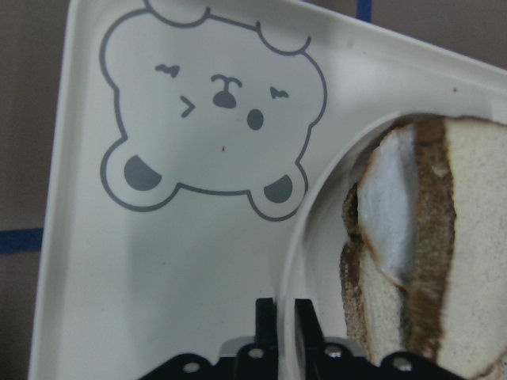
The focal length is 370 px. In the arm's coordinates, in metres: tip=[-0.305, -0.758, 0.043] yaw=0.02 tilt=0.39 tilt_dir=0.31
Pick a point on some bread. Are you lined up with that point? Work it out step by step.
Bread: pixel (430, 300)
Spot straight below the gripper: (255, 300)
Error right in the image: about 0.071 m
Error up in the image: about 0.004 m
Image right, in the arm's axes = (cos(yaw), sin(yaw)) = (cos(0.02), sin(0.02)) = (1.000, 0.020)
Image up, in the arm's axes = (-sin(yaw), cos(yaw)) = (-0.020, 1.000)
Move = error right * image right + error up * image up = 0.071 * (1.000, 0.020) + 0.004 * (-0.020, 1.000) = (0.071, 0.005) m
Goal = tip + move = (-0.305, -0.758) + (0.071, 0.005) = (-0.234, -0.753) m
Distance to move = sqrt(0.071^2 + 0.005^2) = 0.071 m
Lined up (within 0.02 m)? 0.071 >= 0.02, so no
